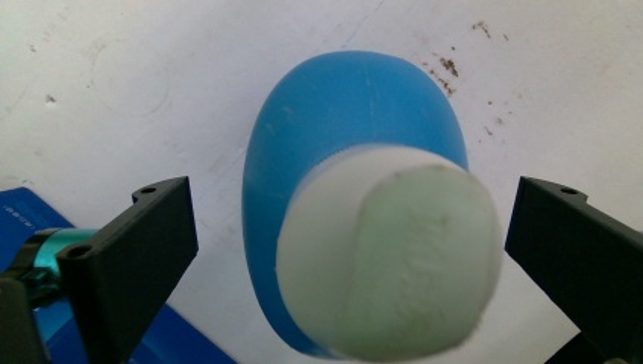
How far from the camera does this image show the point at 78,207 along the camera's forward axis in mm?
222

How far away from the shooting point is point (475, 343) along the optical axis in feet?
0.851

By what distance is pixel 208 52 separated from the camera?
0.212 m

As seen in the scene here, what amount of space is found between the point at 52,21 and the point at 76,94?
1.77 inches

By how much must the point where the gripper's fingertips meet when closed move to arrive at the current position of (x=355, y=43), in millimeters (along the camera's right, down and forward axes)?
(13, -98, 105)

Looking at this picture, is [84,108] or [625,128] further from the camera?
[625,128]

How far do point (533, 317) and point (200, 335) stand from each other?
0.845ft

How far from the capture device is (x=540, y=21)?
0.729ft

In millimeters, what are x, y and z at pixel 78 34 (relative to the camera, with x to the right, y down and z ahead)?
(-152, -93, 205)

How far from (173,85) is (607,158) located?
0.313 m

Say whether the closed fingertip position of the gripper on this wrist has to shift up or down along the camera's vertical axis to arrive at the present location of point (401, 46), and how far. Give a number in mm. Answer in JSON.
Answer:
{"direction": "up", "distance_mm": 97}

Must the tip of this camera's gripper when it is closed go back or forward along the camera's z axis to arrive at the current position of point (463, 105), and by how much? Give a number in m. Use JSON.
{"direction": "forward", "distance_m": 0.116}

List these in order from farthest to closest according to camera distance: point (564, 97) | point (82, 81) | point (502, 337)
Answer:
point (502, 337) > point (564, 97) > point (82, 81)

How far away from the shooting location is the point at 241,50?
213 mm

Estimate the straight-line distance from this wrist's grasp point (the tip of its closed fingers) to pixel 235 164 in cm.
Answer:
13.3

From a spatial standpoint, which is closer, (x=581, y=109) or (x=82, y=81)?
(x=82, y=81)

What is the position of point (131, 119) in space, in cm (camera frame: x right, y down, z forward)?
(-12.4, -4.1, 21.5)

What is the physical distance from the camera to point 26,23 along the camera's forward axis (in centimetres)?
20.2

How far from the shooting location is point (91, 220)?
0.224 meters

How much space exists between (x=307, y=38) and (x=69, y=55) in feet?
0.498

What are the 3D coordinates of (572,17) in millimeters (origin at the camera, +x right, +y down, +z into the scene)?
(173, -112, 223)

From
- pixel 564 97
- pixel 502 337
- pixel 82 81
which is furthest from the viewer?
pixel 502 337

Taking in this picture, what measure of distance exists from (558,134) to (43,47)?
0.352 metres

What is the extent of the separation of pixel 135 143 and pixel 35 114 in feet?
0.210

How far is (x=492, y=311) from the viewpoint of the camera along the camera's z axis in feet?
0.838

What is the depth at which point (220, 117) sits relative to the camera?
0.719ft
